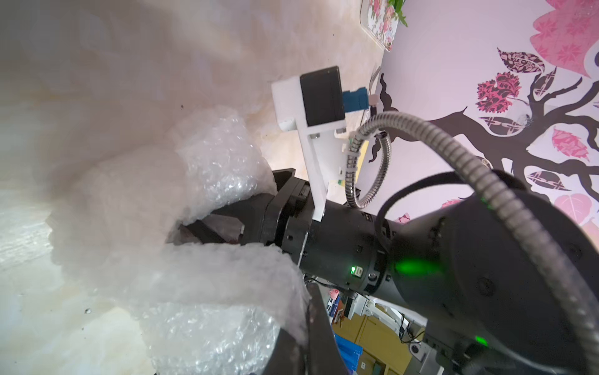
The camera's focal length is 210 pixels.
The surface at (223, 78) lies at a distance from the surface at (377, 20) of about 16.2 in.
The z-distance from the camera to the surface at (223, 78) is 7.4 in.
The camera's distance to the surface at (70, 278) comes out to 5.4 in.
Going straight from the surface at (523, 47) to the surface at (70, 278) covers 31.1 in.
